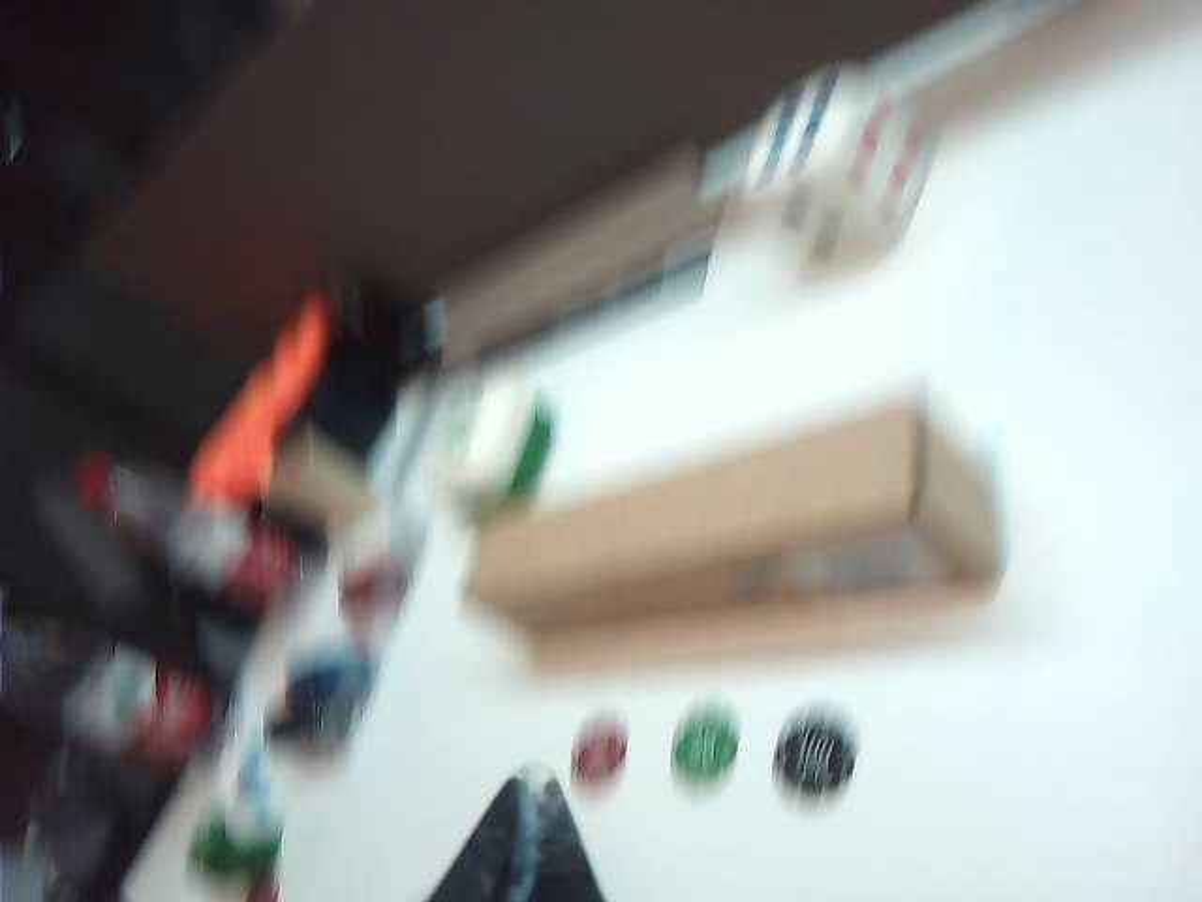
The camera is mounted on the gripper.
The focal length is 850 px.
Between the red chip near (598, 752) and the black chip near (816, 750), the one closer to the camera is the black chip.
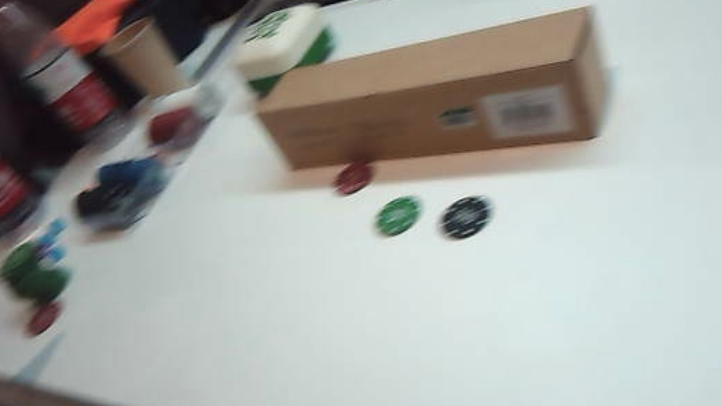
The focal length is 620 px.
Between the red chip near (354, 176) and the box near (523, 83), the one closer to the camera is the box.
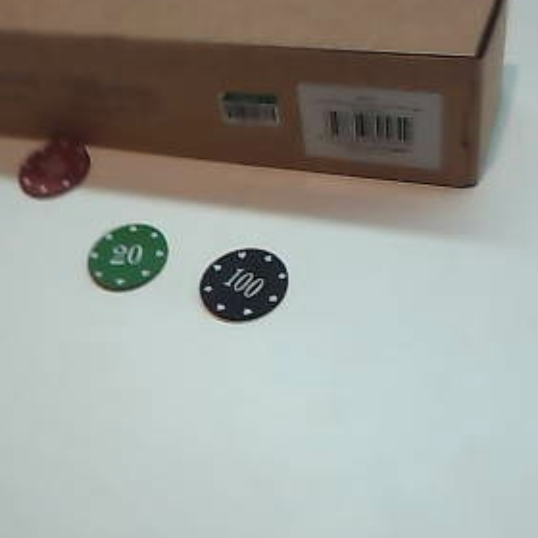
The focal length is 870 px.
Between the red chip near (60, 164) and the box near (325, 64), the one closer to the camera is the box.
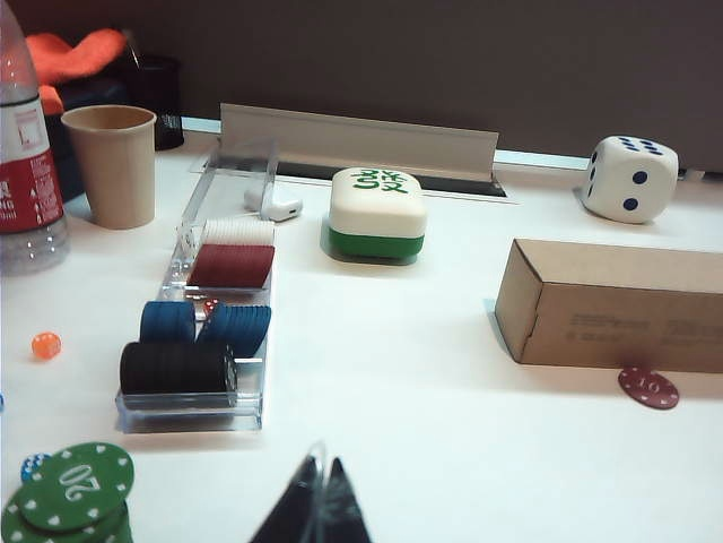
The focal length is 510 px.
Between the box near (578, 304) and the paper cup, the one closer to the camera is the box.
